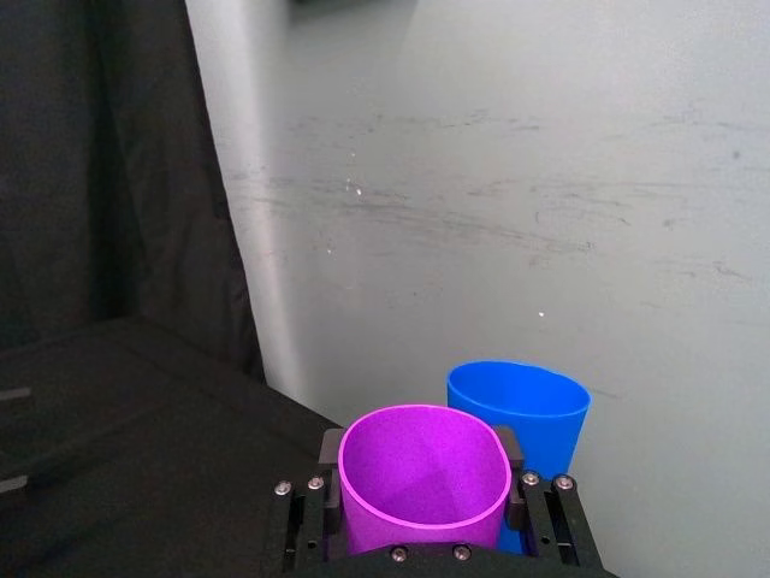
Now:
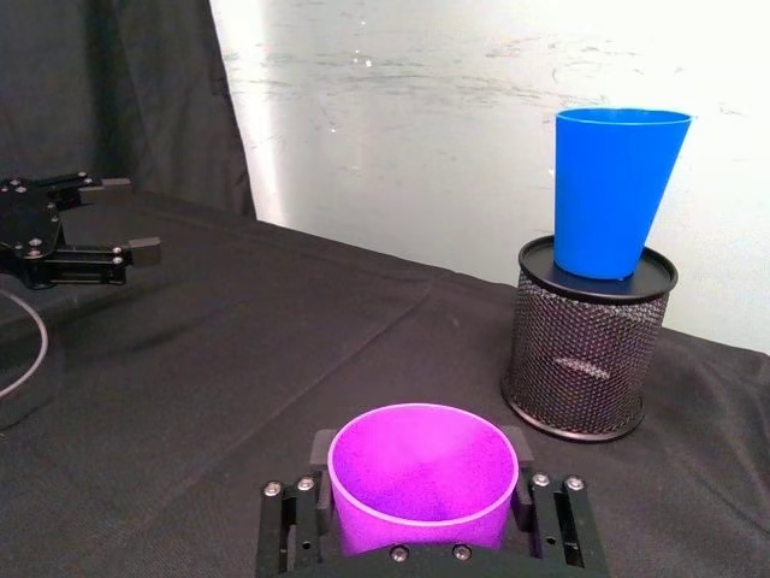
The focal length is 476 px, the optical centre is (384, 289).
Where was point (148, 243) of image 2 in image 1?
[10, 483]
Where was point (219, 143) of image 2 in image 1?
[219, 262]
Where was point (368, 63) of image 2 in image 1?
[359, 191]
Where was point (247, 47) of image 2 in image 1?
[250, 168]
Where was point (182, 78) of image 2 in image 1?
[184, 204]
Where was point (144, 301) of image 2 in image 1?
[66, 486]
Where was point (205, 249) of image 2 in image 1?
[158, 406]
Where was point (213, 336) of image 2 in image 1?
[109, 551]
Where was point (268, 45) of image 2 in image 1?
[270, 168]
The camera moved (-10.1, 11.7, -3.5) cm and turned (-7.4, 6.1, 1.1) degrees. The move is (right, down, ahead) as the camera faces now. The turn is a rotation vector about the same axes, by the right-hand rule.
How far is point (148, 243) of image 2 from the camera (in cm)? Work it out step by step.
Match in image 1: (10, 483)
Lens distortion: small
Without the rotation = (10, 483) rotated by (7.4, -6.1, -1.1) degrees = (-56, 437)
Disparity in x = -56 - 148 = -204 px
Pixels from centre = -56 - 384 = -440 px
Depth = (focal length * move right - pixels from centre * move ahead) / disparity = (476 * (-10.1) - (-440) * (-3.5)) / (-204) = (-4807.6 - 1540) / (-204) = -6347.6 / (-204) = 31.1 cm
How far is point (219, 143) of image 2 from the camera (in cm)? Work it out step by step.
Match in image 1: (219, 262)
Lens distortion: small
Without the rotation = (219, 262) rotated by (7.4, -6.1, -1.1) degrees = (155, 201)
Disparity in x = 155 - 219 = -64 px
Pixels from centre = 155 - 384 = -229 px
Depth = (focal length * move right - pixels from centre * move ahead) / disparity = (476 * (-10.1) - (-229) * (-3.5)) / (-64) = (-4807.6 - 801.5) / (-64) = -5609.1 / (-64) = 87.6 cm
